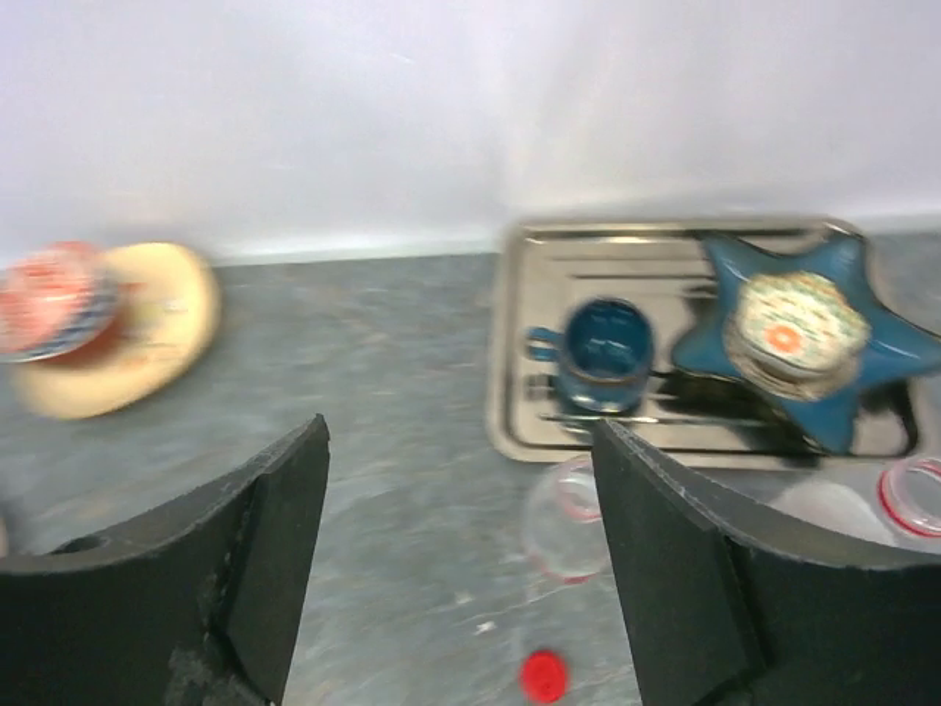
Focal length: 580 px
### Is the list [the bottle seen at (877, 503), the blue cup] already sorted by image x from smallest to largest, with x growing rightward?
No.

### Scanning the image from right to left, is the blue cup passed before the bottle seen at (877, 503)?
No.

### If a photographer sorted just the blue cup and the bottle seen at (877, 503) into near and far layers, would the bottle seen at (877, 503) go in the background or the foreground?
The foreground.

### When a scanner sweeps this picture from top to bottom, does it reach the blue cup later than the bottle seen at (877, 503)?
No.

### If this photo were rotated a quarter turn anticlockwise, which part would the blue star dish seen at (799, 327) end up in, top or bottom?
Top.

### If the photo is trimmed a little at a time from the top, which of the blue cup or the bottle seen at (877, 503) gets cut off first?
The blue cup.

